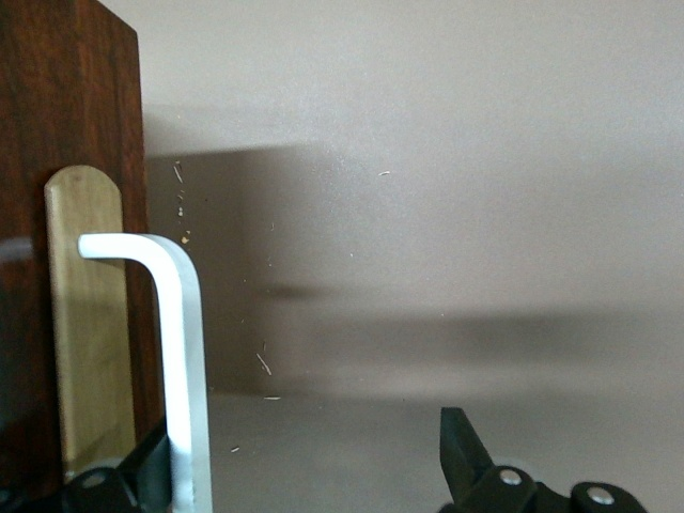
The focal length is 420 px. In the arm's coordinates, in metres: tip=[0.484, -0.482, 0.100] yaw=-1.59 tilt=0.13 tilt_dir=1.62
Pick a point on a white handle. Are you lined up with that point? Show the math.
White handle: pixel (167, 262)
Going straight down, the gripper lands at: (351, 339)
Offset right in the picture ≈ -0.035 m
Offset up in the picture ≈ 0.066 m
Picture right, in the arm's axes = (cos(yaw), sin(yaw)) = (cos(-1.59), sin(-1.59)) = (-0.019, -1.000)
Picture up, in the arm's axes = (-sin(yaw), cos(yaw)) = (1.000, -0.019)
Move = offset right × picture right + offset up × picture up = -0.035 × (-0.019, -1.000) + 0.066 × (1.000, -0.019) = (0.067, 0.034) m
Target = tip + move = (0.484, -0.482) + (0.067, 0.034) = (0.551, -0.448) m
Distance to move = √(0.067² + 0.034²) = 0.075 m
Lined up (within 0.02 m)? 0.075 ≥ 0.02, so no
